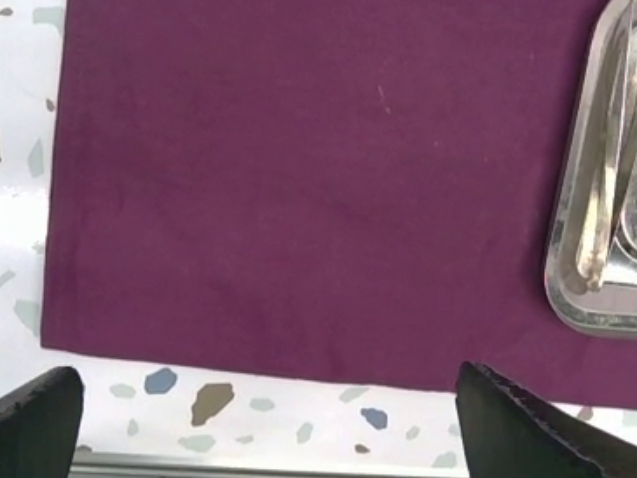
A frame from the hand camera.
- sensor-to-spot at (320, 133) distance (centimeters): 29.1
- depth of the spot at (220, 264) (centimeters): 29.7
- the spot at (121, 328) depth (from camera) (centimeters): 29.7
